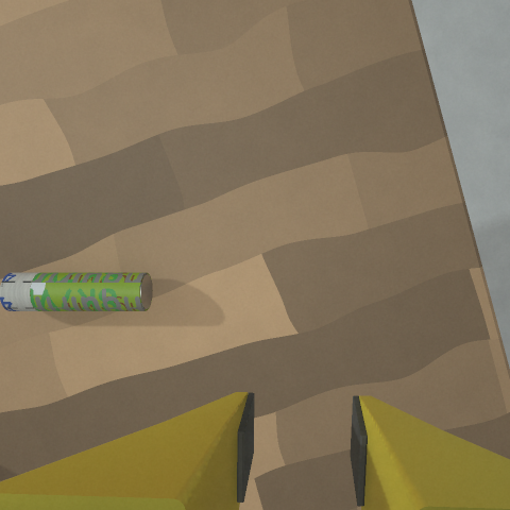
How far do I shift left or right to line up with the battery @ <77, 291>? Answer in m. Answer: Left: 0.104 m
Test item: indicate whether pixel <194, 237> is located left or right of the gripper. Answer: Left
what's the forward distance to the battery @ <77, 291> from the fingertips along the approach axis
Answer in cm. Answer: 10.7 cm
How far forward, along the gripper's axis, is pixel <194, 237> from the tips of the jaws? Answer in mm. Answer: 126 mm
